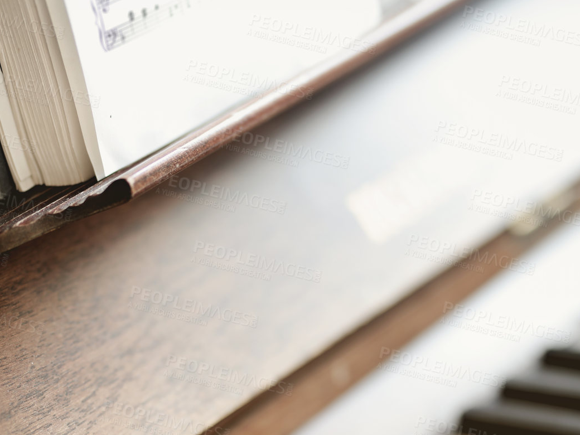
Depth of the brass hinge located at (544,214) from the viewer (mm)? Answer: 642
